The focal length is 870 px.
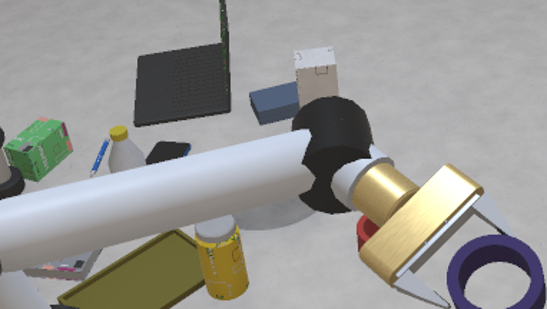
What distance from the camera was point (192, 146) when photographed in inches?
68.81

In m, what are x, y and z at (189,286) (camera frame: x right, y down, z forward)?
(-0.135, 0.213, 1.391)

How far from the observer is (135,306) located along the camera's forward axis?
1.382 metres

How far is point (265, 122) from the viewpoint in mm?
1777

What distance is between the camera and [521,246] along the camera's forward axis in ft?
3.093

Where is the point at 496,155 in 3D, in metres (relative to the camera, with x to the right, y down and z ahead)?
(0.407, 0.002, 1.600)

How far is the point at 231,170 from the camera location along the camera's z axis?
1016mm

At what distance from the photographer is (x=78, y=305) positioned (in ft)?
4.596

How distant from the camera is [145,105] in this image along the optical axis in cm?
188.2

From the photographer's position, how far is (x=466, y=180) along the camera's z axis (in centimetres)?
101.0

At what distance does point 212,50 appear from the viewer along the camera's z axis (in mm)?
2047

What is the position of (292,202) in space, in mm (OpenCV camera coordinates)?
(34, 86, 1552)
